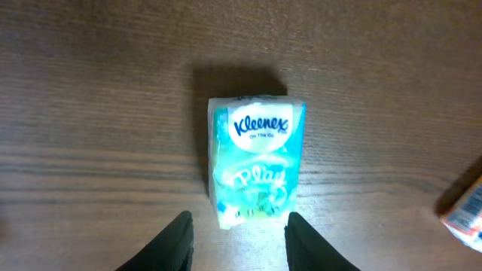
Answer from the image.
the teal Kleenex tissue pack near (254, 123), width
about 2.0 inches
